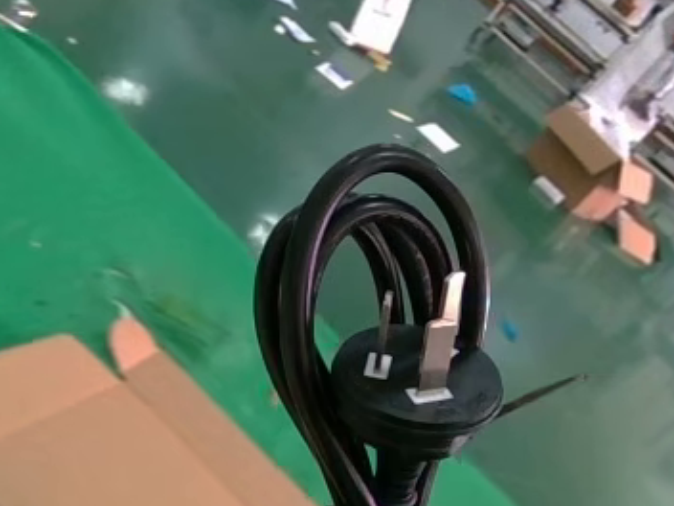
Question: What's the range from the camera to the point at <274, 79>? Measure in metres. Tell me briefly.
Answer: 3.15 meters from the camera.

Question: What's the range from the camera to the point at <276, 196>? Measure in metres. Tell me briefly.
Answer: 2.50 meters from the camera.

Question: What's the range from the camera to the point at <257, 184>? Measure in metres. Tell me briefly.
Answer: 2.47 meters from the camera.

